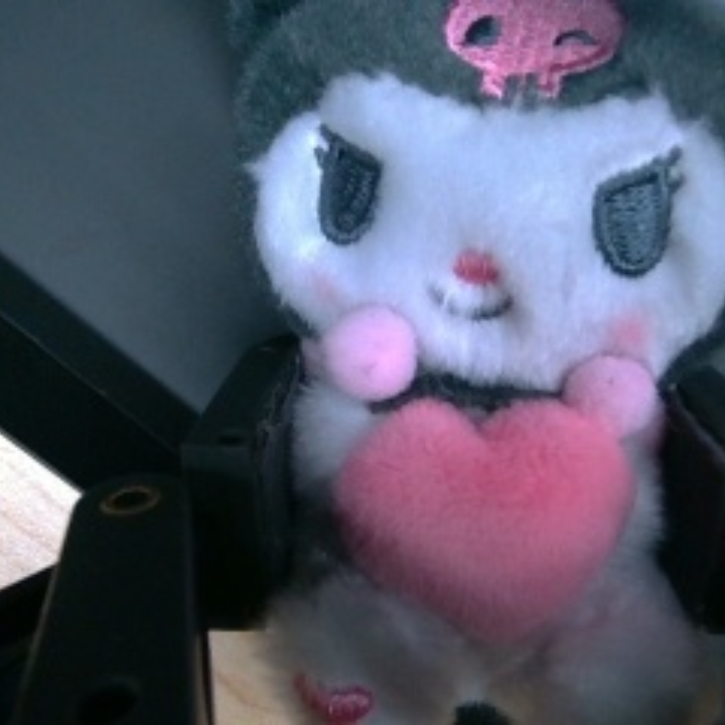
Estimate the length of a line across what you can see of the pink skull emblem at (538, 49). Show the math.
Physical size ≈ 1.7 cm
Endpoints: (448, 49), (614, 49)
Size in the image = 614 - 448 = 166 px
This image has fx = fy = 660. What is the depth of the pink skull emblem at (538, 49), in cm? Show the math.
Distance = focal length × physical size / size in the image = 660 × 1.7 / 166 = 6.8 cm
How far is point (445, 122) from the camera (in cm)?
6.9
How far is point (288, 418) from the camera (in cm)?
8.4
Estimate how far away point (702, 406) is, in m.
0.079
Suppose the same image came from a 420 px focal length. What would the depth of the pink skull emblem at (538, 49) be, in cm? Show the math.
Distance = focal length × physical size / size in the image = 420 × 1.7 / 166 = 4.3 cm
